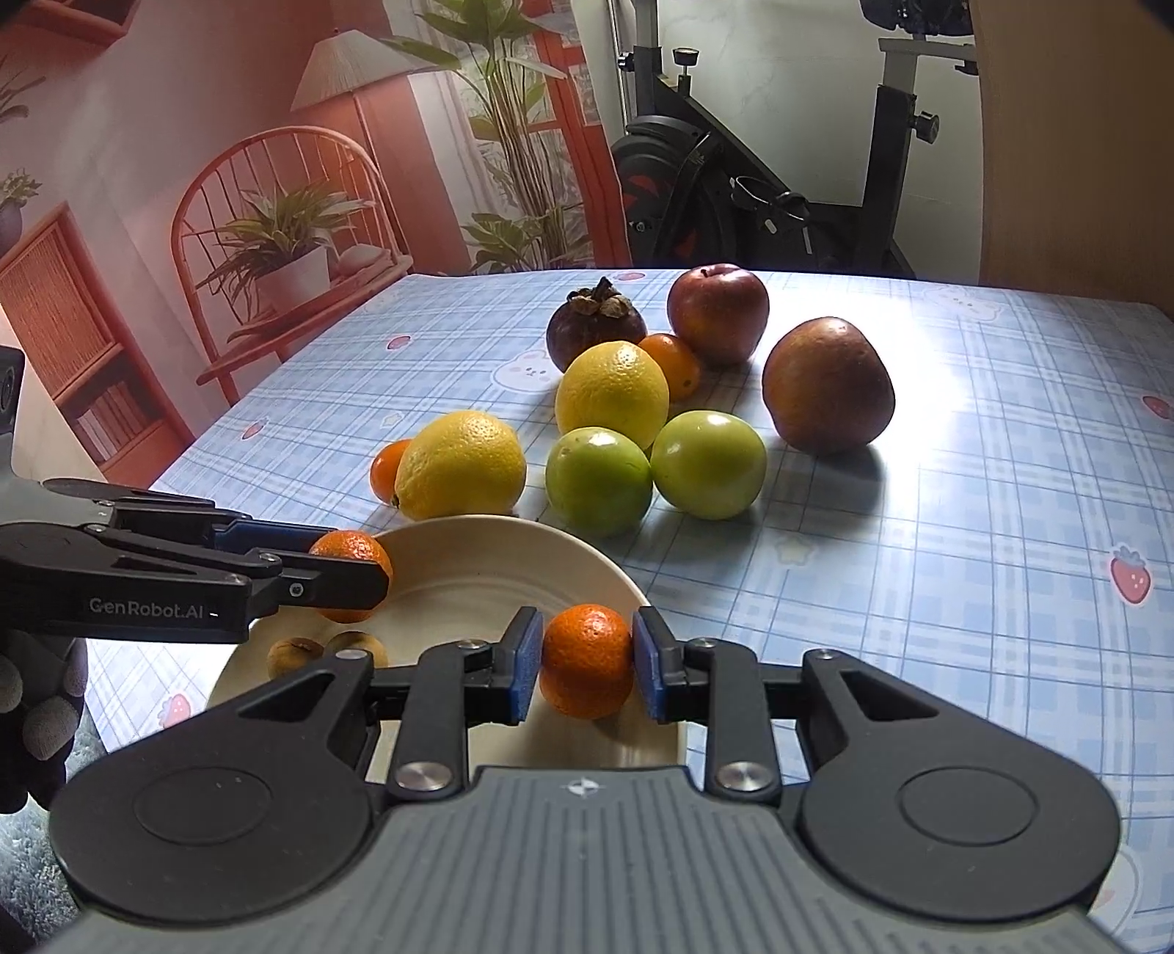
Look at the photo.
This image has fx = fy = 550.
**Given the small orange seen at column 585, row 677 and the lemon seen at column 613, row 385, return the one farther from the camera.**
The lemon

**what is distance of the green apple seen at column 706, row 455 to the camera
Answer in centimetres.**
21.5cm

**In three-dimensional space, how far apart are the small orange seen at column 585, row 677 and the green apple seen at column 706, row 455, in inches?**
4.4in

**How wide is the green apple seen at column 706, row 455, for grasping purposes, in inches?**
1.9in

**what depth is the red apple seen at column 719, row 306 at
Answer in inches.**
11.4in

